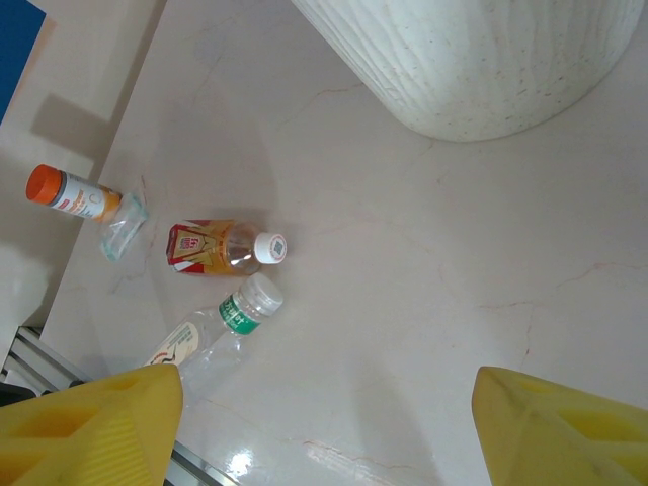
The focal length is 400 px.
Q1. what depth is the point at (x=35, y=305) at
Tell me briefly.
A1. The point at (x=35, y=305) sits about 67.6 centimeters away.

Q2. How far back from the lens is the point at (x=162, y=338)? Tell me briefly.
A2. Close to 47.5 centimeters.

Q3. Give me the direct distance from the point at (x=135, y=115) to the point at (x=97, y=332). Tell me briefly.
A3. Around 35.0 centimeters.

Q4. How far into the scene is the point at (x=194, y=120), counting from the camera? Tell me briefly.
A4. The camera is 55.9 centimeters from the point at (x=194, y=120).

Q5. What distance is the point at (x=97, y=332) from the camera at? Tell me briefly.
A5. 54.7 centimeters, roughly.

